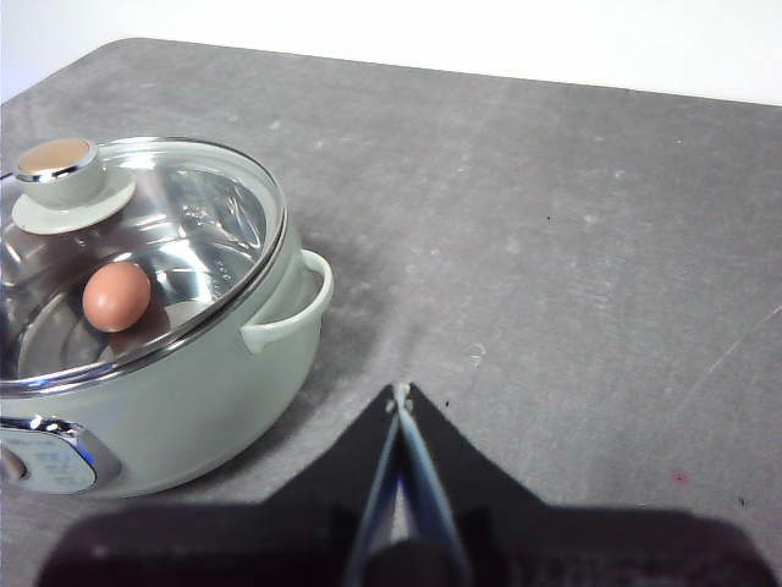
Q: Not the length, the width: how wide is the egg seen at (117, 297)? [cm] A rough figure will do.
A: 5
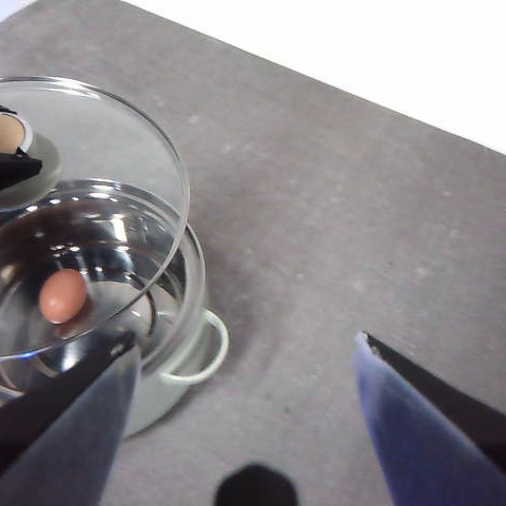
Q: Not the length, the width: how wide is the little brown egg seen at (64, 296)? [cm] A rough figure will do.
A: 5
